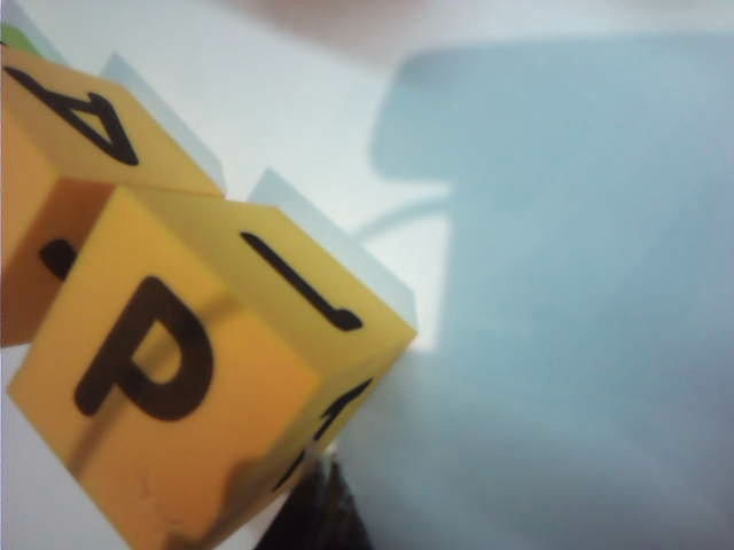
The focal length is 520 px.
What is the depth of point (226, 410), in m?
0.082
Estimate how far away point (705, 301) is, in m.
0.101
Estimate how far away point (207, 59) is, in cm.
14.2
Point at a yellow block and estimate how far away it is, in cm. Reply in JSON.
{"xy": [208, 348], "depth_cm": 8.3}
